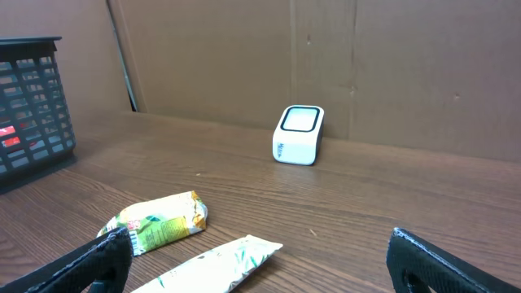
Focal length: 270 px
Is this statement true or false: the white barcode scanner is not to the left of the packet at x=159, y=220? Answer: true
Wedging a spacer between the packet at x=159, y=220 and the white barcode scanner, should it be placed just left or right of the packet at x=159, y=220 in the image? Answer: right
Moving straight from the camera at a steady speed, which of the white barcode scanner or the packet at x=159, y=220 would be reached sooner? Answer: the packet
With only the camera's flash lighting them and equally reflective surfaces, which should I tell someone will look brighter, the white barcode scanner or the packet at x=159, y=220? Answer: the packet
